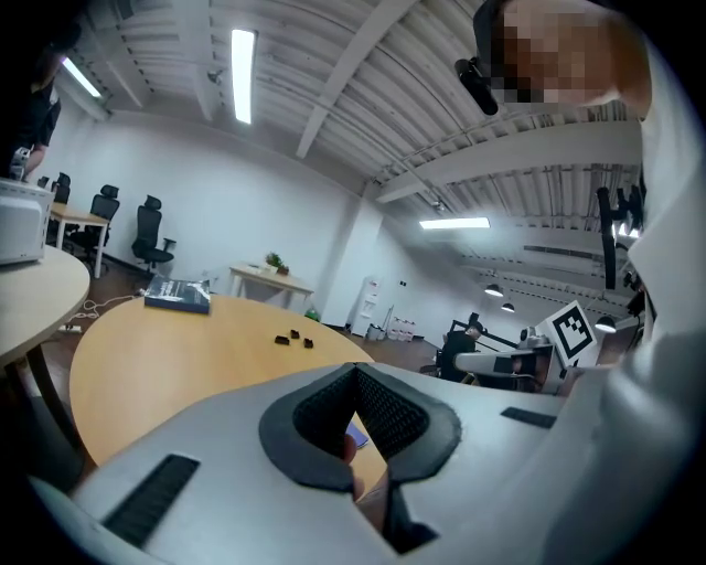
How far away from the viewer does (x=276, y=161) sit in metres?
2.26

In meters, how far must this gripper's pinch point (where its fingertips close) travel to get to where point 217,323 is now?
0.66

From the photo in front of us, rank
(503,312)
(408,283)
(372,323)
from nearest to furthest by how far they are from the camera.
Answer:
(372,323) < (408,283) < (503,312)

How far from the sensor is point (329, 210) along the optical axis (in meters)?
2.89

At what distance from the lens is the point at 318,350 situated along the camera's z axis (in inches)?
25.38

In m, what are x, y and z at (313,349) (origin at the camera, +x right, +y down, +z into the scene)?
(-0.168, 0.270, 0.642)

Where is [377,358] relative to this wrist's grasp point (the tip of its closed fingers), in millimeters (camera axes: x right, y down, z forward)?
(362, 1171, 2461)

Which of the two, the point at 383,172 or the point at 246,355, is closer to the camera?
the point at 246,355

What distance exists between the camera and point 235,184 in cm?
207.9

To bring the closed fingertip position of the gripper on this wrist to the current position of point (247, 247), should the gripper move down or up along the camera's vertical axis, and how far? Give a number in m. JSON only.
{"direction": "up", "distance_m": 0.629}

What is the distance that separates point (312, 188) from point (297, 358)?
292.7cm

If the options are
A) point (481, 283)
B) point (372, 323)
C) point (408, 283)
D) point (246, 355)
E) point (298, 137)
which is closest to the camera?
point (246, 355)

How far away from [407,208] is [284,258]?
295.3cm

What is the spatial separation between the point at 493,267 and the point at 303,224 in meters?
5.17

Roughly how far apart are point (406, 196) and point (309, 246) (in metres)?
2.23

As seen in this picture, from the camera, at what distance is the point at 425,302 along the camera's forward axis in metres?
4.65

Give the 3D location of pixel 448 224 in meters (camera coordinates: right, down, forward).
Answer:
(1.507, -0.950, 2.410)

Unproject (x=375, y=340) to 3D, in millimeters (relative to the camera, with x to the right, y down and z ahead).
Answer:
(440, 1234, 3459)

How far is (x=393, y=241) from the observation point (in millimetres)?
3707

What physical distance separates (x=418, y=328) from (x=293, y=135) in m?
5.50

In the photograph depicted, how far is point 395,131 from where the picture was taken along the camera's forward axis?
1.67m

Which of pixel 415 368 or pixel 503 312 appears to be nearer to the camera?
pixel 415 368

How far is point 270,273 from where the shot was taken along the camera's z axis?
87.46 inches

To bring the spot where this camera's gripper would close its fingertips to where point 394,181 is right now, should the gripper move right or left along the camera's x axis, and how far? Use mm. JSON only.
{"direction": "right", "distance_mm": 687}

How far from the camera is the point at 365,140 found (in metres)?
2.01

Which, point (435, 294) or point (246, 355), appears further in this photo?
point (435, 294)

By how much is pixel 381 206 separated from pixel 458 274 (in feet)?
12.72
